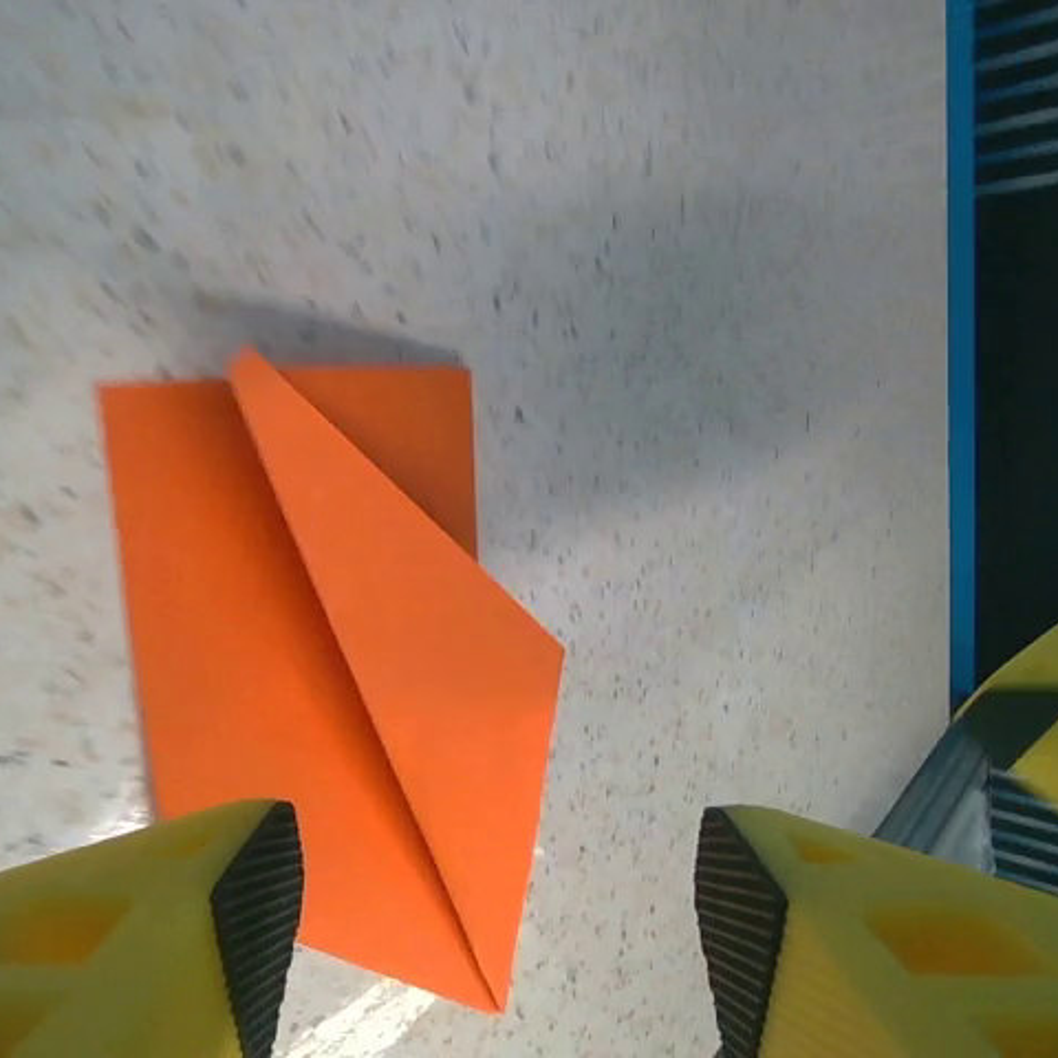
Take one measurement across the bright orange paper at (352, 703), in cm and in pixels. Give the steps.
Actual size: about 15.4 cm
Edges: (312, 368), (385, 972)
Size in pixels = sqrt((385 - 312)^2 + (972 - 368)^2) = 608 px
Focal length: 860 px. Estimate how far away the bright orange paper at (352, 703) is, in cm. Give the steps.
Depth = focal length * actual size / size in pixels = 860 * 15.4 / 608 = 21.8 cm
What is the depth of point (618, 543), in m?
0.28
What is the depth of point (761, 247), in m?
0.34
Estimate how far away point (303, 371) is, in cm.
19.0
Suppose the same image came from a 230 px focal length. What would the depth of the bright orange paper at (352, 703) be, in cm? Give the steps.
Depth = focal length * actual size / size in pixels = 230 * 15.4 / 608 = 5.8 cm
